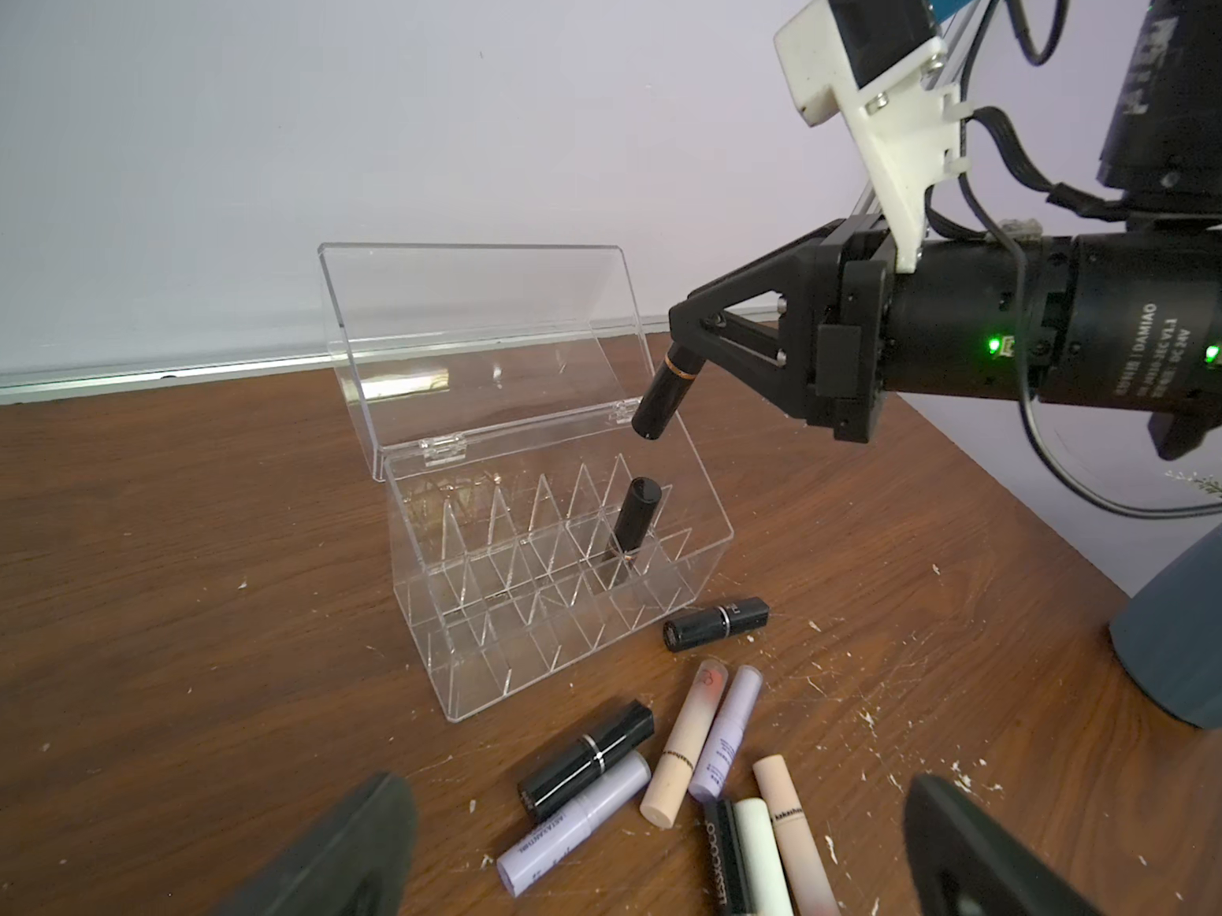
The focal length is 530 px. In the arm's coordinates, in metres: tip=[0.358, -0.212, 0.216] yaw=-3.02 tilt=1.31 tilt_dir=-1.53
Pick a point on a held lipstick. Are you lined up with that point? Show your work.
Held lipstick: pixel (660, 400)
Going straight down, the gripper lands: below the image
Offset right in the image ~ 0.022 m
Offset up in the image ~ 0.200 m
Image right, in the arm's axes = (cos(yaw), sin(yaw)) = (cos(-3.02), sin(-3.02)) = (-0.993, -0.121)
Image up, in the arm's axes = (-sin(yaw), cos(yaw)) = (0.121, -0.993)
Move = offset right * image right + offset up * image up = 0.022 * (-0.993, -0.121) + 0.200 * (0.121, -0.993) = (0.002, -0.201) m
New position = tip + move = (0.358, -0.212) + (0.002, -0.201) = (0.360, -0.413) m
Length of the move = sqrt(0.002**2 + (-0.201)**2) = 0.201 m
Lined up (within 0.02 m)? 0.201 >= 0.02, so no
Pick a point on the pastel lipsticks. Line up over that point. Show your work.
Pastel lipsticks: pixel (689, 743)
Going straight down, the gripper lands: below the image
Offset right in the image ~ 0.075 m
Offset up in the image ~ 0.089 m
Image right, in the arm's axes = (cos(yaw), sin(yaw)) = (cos(-3.02), sin(-3.02)) = (-0.993, -0.121)
Image up, in the arm's axes = (-sin(yaw), cos(yaw)) = (0.121, -0.993)
Move = offset right * image right + offset up * image up = 0.075 * (-0.993, -0.121) + 0.089 * (0.121, -0.993) = (-0.064, -0.097) m
New position = tip + move = (0.358, -0.212) + (-0.064, -0.097) = (0.294, -0.309) m
Length of the move = sqrt((-0.064)**2 + (-0.097)**2) = 0.116 m
Already lined up (within 0.02 m)? 0.116 >= 0.02, so no
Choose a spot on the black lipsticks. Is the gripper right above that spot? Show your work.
Black lipsticks: pixel (587, 758)
Going straight down, the gripper lands: below the image
Offset right in the image ~ 0.019 m
Offset up in the image ~ 0.075 m
Image right, in the arm's axes = (cos(yaw), sin(yaw)) = (cos(-3.02), sin(-3.02)) = (-0.993, -0.121)
Image up, in the arm's axes = (-sin(yaw), cos(yaw)) = (0.121, -0.993)
Move = offset right * image right + offset up * image up = 0.019 * (-0.993, -0.121) + 0.075 * (0.121, -0.993) = (-0.010, -0.077) m
New position = tip + move = (0.358, -0.212) + (-0.010, -0.077) = (0.348, -0.289) m
Length of the move = sqrt((-0.010)**2 + (-0.077)**2) = 0.078 m
Lined up (within 0.02 m)? 0.078 >= 0.02, so no
